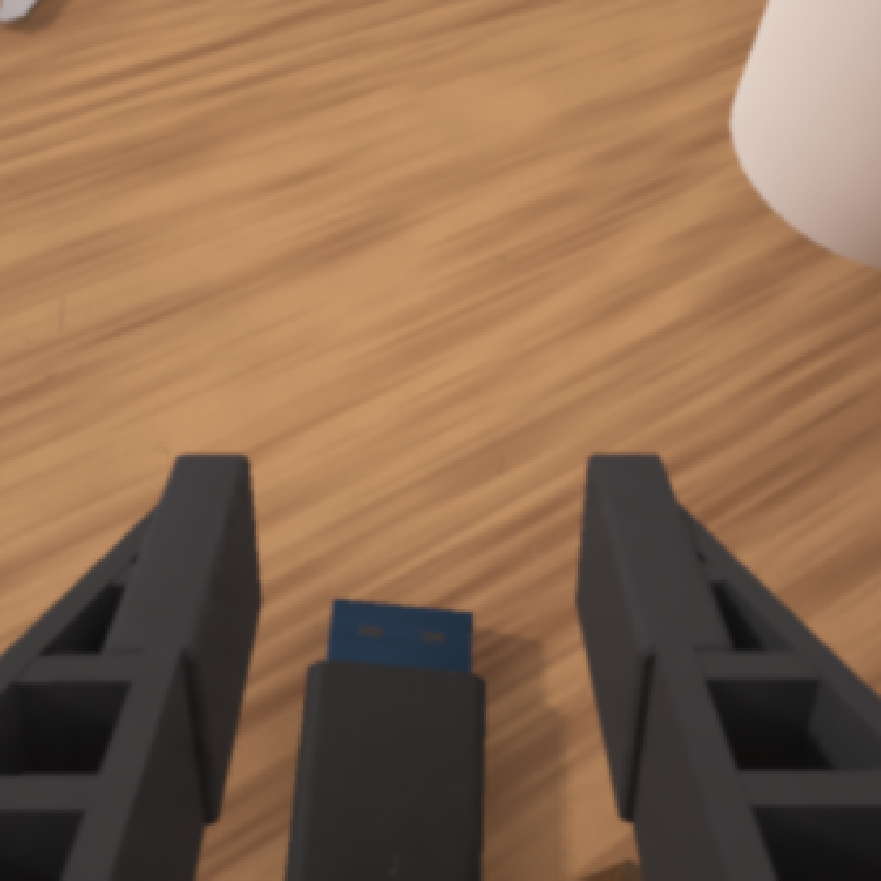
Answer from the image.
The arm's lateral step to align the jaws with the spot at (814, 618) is 6 cm to the right.
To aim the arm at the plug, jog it 0 cm to the left and 4 cm down.
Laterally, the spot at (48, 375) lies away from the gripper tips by 6 cm to the left.
